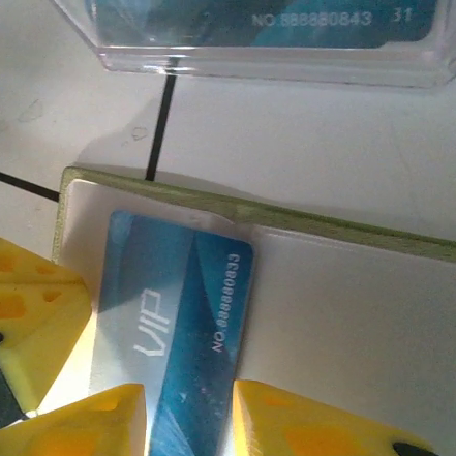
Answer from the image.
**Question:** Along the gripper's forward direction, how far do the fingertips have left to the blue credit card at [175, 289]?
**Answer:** About 0.034 meters

